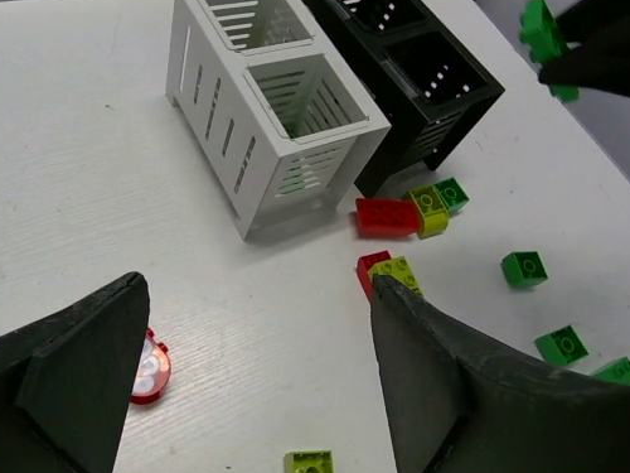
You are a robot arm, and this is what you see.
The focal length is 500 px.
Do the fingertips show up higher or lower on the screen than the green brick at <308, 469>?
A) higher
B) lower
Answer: A)
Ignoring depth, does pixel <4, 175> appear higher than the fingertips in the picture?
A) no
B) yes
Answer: B)
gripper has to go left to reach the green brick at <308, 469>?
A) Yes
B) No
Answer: B)
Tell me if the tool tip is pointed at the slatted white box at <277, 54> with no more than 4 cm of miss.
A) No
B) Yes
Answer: A)
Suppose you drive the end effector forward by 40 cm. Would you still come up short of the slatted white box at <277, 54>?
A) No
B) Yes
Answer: A)
